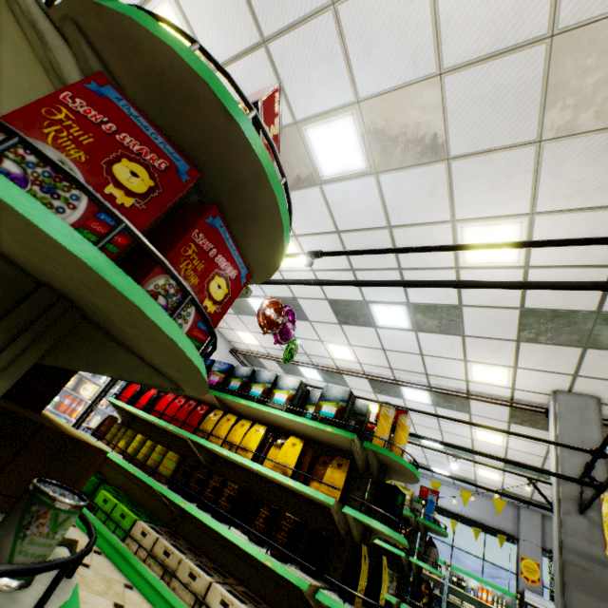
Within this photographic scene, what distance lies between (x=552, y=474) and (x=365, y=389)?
19.1ft

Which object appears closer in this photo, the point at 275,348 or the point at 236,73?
the point at 236,73

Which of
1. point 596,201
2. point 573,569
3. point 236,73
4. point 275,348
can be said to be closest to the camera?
point 596,201

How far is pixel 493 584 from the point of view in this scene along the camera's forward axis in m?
10.6

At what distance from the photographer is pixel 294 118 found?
3998 mm

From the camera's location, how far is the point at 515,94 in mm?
2951

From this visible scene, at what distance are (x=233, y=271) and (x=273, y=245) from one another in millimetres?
212

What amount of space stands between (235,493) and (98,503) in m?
1.91

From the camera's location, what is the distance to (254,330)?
31.9 ft

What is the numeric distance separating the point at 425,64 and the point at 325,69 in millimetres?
1075

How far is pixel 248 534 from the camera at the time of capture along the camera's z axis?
306 centimetres

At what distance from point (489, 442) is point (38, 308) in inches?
436

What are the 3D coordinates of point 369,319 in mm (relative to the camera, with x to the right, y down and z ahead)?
(1447, 349, 6762)

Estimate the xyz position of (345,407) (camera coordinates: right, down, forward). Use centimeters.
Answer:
(45, 112, 330)

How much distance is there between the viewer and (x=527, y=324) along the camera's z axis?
16.6 feet

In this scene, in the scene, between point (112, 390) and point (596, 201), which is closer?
point (596, 201)

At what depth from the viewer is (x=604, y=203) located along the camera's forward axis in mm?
3336

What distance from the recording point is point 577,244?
7.06 feet

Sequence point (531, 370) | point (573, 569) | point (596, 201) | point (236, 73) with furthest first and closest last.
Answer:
point (531, 370) → point (573, 569) → point (236, 73) → point (596, 201)

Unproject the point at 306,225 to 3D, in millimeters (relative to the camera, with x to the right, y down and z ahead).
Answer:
(42, -1385, 5371)

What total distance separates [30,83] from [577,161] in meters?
4.38

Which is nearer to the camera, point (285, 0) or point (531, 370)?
point (285, 0)

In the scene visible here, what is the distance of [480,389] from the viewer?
7.11m
